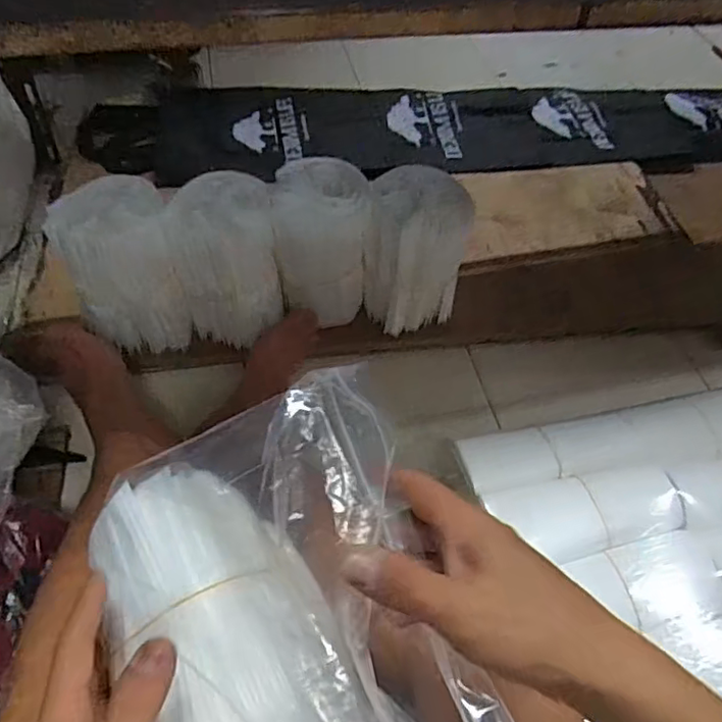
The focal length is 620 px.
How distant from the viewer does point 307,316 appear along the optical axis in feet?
2.676

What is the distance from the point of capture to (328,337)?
84.0cm

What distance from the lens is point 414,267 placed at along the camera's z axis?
2.420ft

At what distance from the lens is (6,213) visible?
881mm

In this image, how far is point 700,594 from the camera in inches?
20.14

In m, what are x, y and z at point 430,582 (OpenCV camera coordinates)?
(0.030, 0.096, 0.268)

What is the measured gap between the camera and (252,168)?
1.073 meters

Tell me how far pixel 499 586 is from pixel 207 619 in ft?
0.564

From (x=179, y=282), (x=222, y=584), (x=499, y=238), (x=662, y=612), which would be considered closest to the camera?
(x=222, y=584)

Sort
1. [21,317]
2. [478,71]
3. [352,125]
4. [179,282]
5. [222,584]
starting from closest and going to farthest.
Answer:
1. [222,584]
2. [179,282]
3. [21,317]
4. [352,125]
5. [478,71]

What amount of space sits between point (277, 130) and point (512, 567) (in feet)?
3.348

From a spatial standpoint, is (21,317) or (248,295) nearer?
(248,295)

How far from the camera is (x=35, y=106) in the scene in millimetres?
988

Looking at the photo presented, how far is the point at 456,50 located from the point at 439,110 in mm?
325

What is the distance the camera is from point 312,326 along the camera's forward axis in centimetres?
82.4

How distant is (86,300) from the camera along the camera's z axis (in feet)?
2.322

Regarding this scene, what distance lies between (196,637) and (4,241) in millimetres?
765

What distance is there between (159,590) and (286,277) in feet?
1.626

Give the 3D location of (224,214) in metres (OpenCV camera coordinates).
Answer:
(-0.149, -0.161, 0.677)

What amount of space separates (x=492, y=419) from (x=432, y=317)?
155 mm

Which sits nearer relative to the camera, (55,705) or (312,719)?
(55,705)

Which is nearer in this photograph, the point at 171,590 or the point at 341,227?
the point at 171,590

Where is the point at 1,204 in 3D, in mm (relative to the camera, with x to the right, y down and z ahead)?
(-507, -221, 870)
